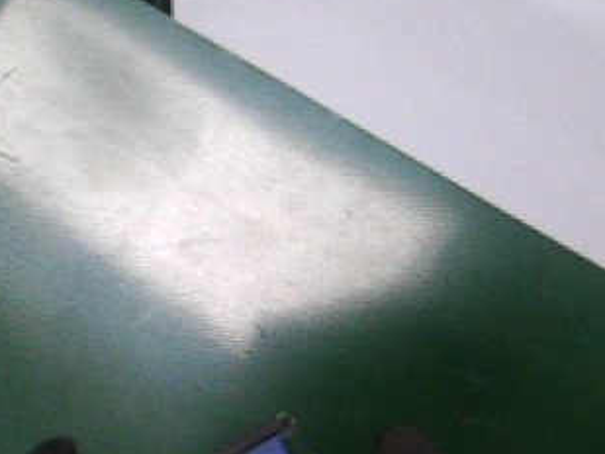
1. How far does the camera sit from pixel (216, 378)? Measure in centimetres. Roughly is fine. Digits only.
22
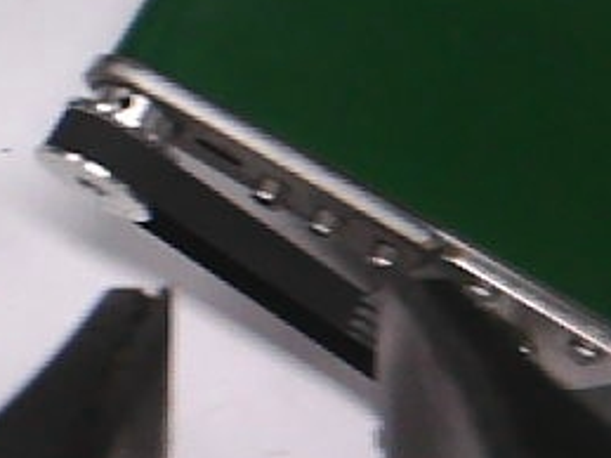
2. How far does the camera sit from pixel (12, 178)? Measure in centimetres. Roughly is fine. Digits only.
30
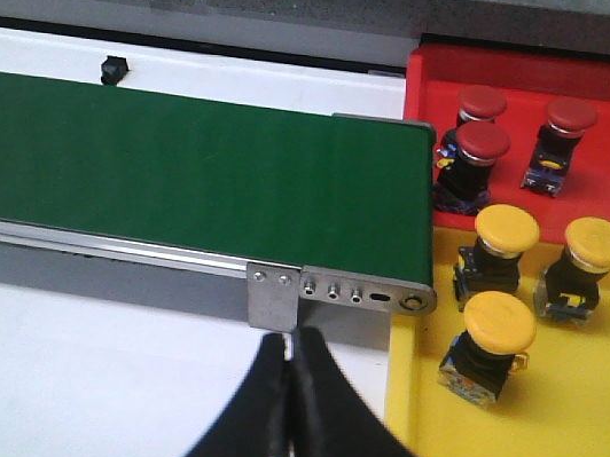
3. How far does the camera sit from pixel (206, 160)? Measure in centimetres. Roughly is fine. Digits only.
39
